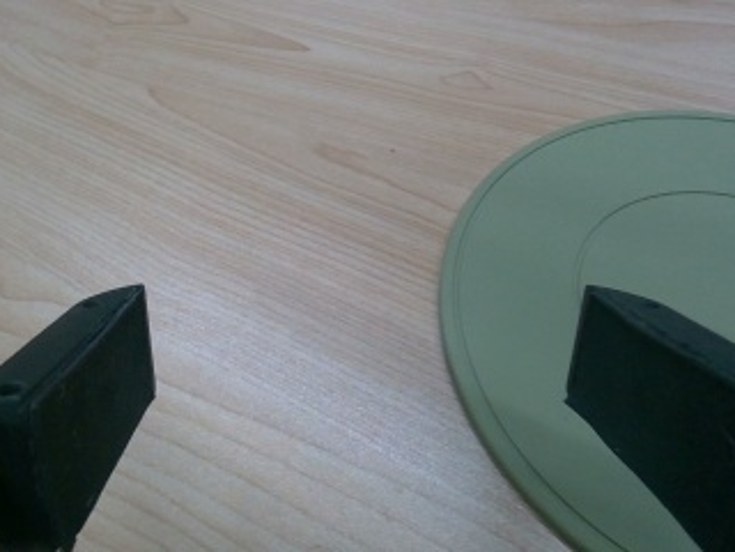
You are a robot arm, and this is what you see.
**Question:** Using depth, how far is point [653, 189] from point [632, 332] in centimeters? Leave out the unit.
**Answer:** 11.0

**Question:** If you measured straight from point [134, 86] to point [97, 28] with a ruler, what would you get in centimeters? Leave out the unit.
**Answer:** 6.0

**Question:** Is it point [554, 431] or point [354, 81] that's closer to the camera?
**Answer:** point [554, 431]

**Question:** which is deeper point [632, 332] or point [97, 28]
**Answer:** point [97, 28]

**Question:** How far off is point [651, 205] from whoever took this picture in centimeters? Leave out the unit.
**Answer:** 16.9

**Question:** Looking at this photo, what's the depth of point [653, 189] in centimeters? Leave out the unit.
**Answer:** 17.2

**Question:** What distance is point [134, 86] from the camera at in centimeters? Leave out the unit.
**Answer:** 22.1

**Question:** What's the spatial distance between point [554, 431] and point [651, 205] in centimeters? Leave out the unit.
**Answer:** 8.4

